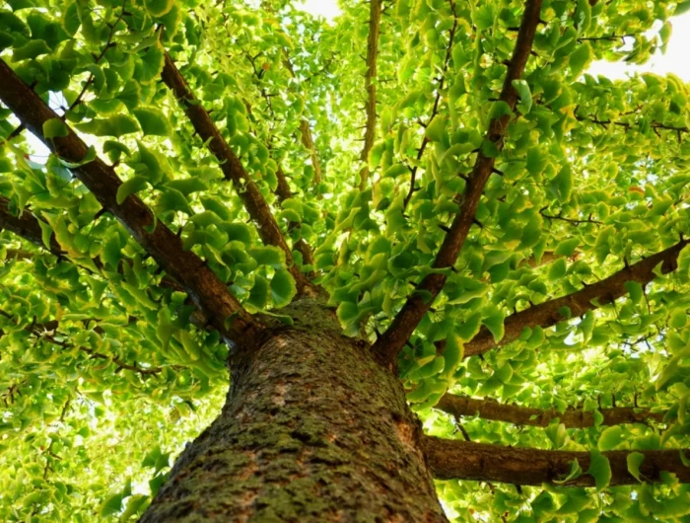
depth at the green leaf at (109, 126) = 791 millimetres
